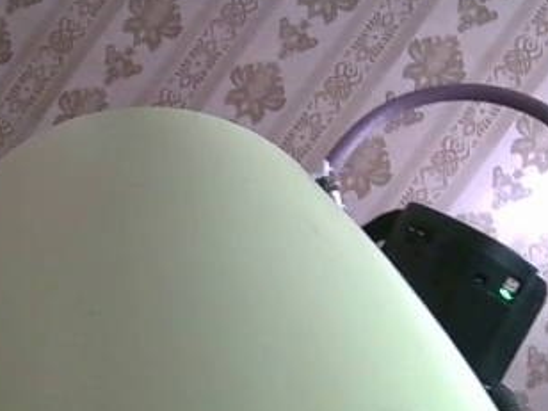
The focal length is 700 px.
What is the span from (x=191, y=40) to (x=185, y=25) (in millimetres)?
17

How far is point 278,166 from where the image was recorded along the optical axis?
9.8 centimetres

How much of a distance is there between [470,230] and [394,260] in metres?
0.03

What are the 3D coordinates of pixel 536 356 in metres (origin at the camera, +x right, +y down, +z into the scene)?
(0.278, 0.163, 0.778)

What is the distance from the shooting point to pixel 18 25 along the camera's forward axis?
76.1cm

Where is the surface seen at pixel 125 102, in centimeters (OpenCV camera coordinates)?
(-16.7, -11.5, 76.4)

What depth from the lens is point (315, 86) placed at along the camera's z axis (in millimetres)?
781

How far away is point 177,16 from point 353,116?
224 millimetres

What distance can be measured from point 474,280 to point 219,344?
21.3cm

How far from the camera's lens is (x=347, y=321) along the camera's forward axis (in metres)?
0.07

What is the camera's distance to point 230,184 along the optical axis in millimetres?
90

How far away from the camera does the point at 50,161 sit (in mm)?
99

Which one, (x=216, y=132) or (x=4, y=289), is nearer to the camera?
(x=4, y=289)

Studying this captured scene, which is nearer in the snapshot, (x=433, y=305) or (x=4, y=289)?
(x=4, y=289)

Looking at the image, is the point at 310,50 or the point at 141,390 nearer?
the point at 141,390

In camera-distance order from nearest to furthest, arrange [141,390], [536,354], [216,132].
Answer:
[141,390] → [216,132] → [536,354]

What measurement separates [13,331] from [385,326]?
39 millimetres

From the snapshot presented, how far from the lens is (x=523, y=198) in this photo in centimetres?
78.9

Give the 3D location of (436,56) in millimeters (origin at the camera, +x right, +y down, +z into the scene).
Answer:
(174, -162, 792)

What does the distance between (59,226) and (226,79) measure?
0.71m

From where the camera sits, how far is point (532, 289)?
27.4 centimetres

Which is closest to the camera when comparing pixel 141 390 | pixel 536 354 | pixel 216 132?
pixel 141 390

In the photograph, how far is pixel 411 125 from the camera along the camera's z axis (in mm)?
785
